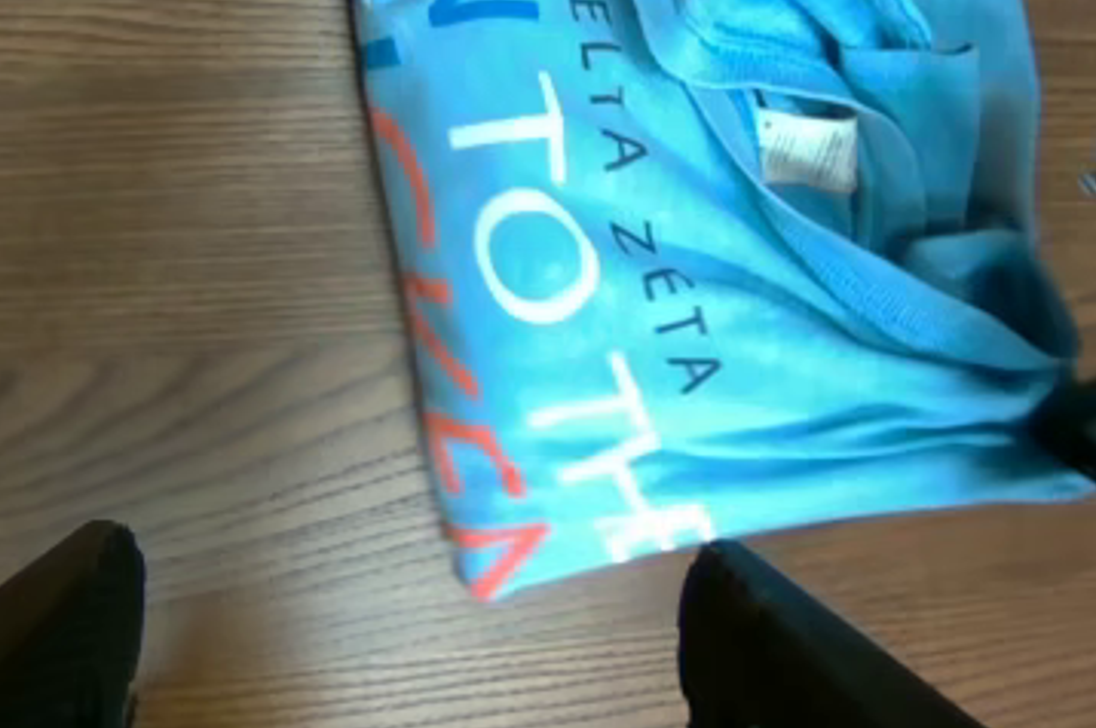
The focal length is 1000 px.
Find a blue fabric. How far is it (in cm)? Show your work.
Pixel: (745, 347)
Endpoints: (398, 262), (1032, 152)
Span in pixels = √((1032 - 398)² + (262 - 152)²) = 643 px
Actual span ≈ 20.0 cm
Distance = focal length · actual span / span in pixels = 1000 · 20.0 / 643 = 31.1 cm
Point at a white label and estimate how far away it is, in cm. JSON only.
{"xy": [806, 145], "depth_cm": 30.2}
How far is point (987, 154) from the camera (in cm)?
30.8
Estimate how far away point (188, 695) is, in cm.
35.0
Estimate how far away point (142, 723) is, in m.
0.349
